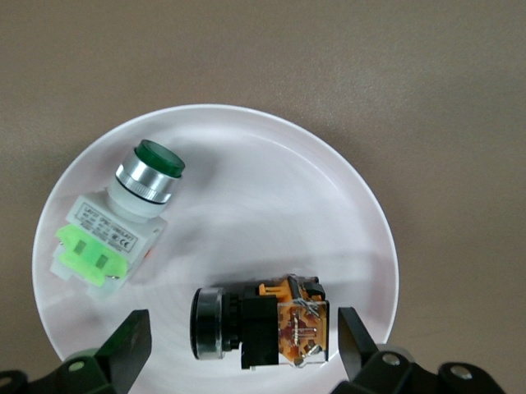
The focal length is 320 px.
The horizontal offset in the image from the tool tip to the orange switch at column 260, row 322 is 9 mm right.
Seen from the camera, the orange switch at column 260, row 322 lies at a depth of 153 mm.
